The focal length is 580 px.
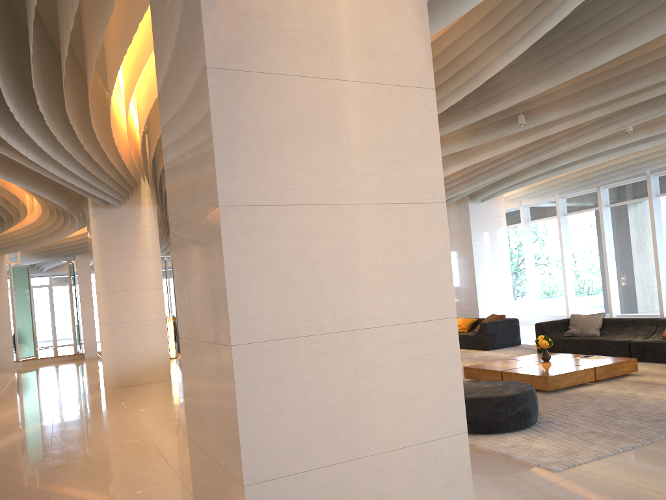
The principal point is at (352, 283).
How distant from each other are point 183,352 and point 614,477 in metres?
3.03

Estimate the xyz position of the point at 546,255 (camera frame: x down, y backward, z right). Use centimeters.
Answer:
(-80, -1658, 555)

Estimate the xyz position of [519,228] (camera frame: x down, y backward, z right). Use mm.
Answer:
(-1665, -17432, 5028)

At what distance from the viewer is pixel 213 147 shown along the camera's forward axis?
2583 millimetres

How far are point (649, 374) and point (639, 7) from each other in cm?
454

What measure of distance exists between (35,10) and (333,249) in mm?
5763

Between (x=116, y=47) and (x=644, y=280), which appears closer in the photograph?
(x=116, y=47)

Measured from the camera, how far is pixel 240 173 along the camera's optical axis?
263cm

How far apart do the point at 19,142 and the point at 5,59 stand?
1476 mm

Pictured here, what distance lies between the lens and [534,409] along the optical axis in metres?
5.43

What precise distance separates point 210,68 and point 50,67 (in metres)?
5.75

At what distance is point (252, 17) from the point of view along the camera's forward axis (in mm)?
2696

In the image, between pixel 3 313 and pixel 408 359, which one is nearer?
pixel 408 359

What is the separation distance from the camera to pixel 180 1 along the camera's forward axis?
9.63 feet

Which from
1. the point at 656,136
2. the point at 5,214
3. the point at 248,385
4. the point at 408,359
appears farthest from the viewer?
the point at 5,214

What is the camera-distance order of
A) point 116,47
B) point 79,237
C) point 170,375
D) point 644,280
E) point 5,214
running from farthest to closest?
1. point 79,237
2. point 644,280
3. point 5,214
4. point 170,375
5. point 116,47

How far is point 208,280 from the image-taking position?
285 cm

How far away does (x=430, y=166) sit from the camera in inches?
122

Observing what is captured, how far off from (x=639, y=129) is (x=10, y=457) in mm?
9986

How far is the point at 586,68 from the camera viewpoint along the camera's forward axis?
6011 mm

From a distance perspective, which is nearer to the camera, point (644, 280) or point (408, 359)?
point (408, 359)

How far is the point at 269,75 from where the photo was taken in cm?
272

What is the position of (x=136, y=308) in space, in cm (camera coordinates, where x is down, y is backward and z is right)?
(49, -1143, -428)
